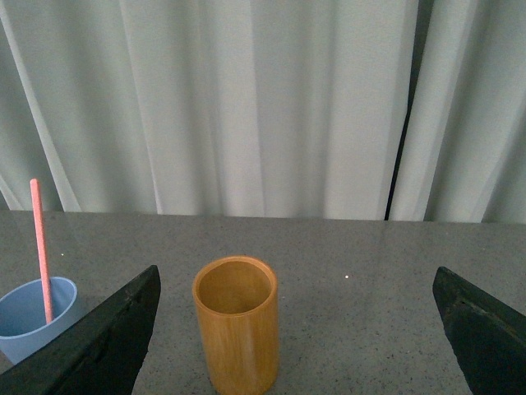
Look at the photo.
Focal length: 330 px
how far is the light blue plastic cup in front of gripper along the direction its pointing
Answer in cm.
17.3
Up or down relative to the camera picture to get the arm pointing at the orange-brown wooden cylindrical holder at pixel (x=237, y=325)?
down
What direction, left or right, puts the gripper in line with the orange-brown wooden cylindrical holder?
left
Left or right of the gripper: the pink stick?
left
